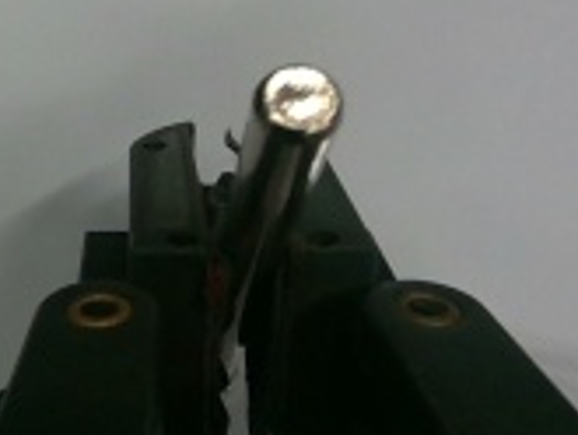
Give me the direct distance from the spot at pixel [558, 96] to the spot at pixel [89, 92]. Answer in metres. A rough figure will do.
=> 0.09 m
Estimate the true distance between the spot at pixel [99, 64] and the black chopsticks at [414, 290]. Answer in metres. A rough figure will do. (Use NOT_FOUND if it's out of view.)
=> NOT_FOUND
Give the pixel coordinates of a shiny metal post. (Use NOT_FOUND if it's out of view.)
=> [278, 173]
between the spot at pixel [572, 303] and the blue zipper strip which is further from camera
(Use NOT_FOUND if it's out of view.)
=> NOT_FOUND
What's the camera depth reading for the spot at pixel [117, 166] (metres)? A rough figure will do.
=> 0.13 m
